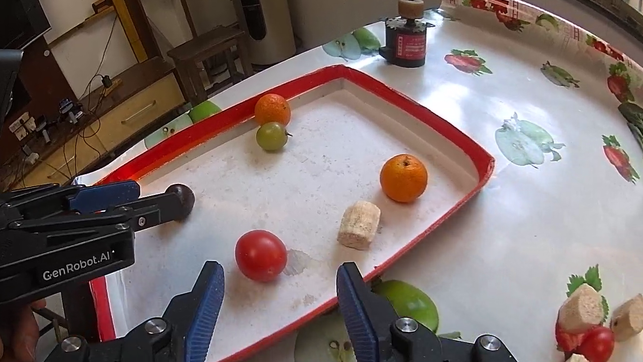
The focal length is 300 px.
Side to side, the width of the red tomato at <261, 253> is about 3.2 centimeters.
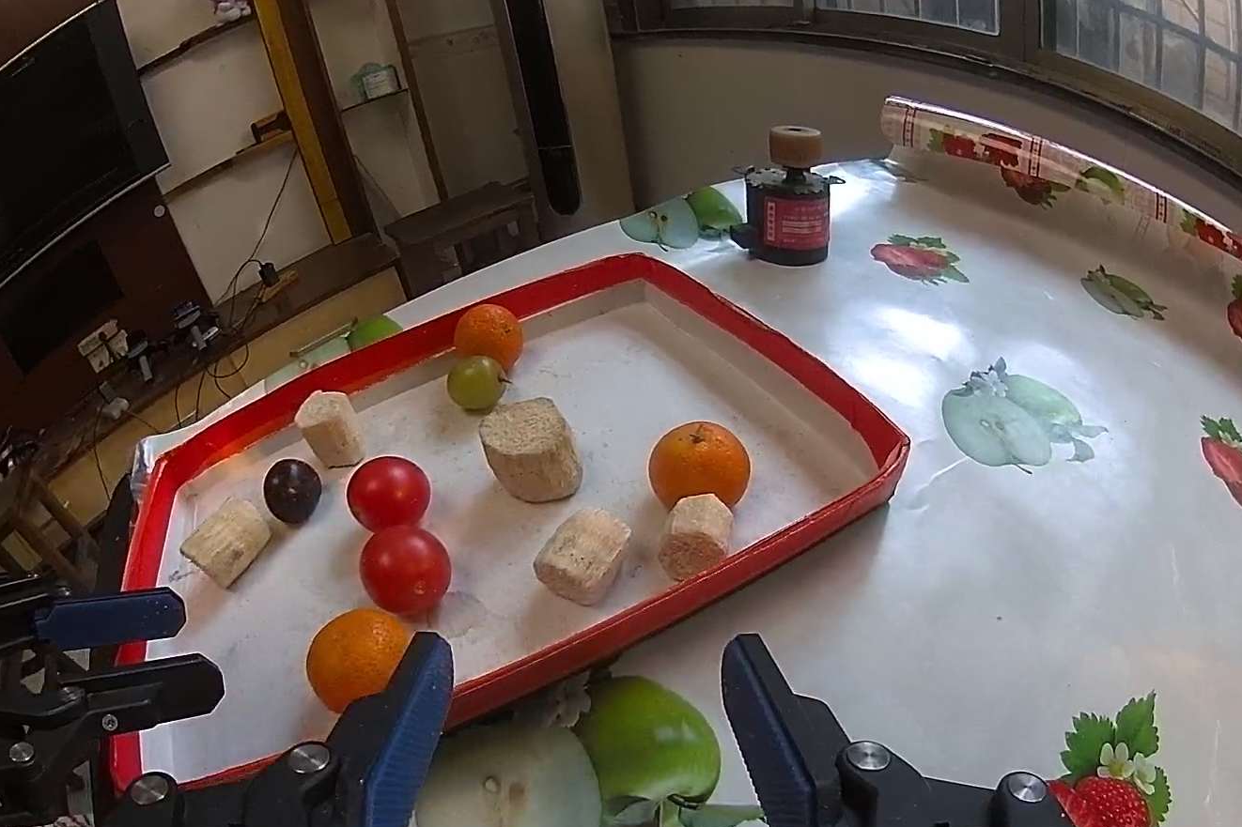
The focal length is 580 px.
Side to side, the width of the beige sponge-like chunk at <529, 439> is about 3.3 centimeters.
